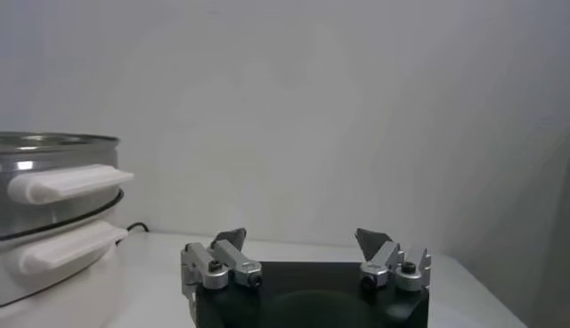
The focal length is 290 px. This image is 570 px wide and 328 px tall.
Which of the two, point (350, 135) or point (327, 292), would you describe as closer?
point (327, 292)

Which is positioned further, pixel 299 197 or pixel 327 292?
pixel 299 197

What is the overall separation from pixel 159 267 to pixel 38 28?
56.9 centimetres

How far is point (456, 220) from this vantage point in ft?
1.858

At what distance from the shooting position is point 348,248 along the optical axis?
59.3cm

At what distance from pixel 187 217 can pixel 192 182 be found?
0.079m

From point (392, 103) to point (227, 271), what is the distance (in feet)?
1.610

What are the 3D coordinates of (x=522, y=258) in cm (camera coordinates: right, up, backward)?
(45.6, -18.0, -56.2)

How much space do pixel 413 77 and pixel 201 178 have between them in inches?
18.24

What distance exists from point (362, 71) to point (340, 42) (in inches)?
2.72

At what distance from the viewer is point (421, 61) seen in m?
0.532

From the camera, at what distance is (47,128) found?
0.639 metres

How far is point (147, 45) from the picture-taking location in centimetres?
59.2

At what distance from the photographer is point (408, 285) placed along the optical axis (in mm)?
146

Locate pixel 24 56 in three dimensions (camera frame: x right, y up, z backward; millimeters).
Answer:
(-567, 233, -623)

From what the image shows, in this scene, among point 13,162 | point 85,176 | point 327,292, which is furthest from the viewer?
point 85,176

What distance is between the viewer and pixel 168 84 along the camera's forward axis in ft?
1.955

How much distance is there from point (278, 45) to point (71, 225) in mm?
445

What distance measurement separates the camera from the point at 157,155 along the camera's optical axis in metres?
0.619

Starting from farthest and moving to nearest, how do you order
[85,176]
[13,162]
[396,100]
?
[396,100]
[85,176]
[13,162]

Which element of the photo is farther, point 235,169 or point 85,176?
point 235,169

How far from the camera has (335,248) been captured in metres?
0.591

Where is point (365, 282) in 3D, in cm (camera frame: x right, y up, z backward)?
(4.0, -6.0, -14.9)
